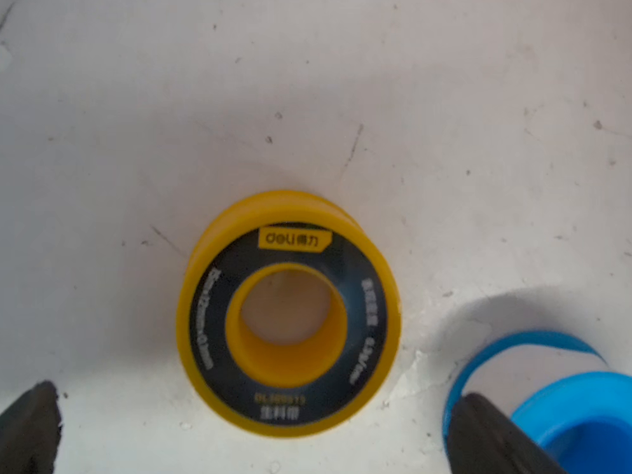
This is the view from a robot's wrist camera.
Between the blue-white spool at (607, 440) and the black-yellow spool at (287, 315), which has the smaller pixel column number, counting from the image's left edge: the blue-white spool at (607, 440) or the black-yellow spool at (287, 315)? Answer: the black-yellow spool
If you scatter-plot the objects' pixel coordinates on matplotlib's default y-up axes without inverting them, which of the black-yellow spool at (287, 315) or the blue-white spool at (607, 440) is plotted higher? Answer: the blue-white spool
Taking x as the pixel column, increasing rightward, which object would argmax over x return: the black-yellow spool at (287, 315) or the blue-white spool at (607, 440)? Answer: the blue-white spool
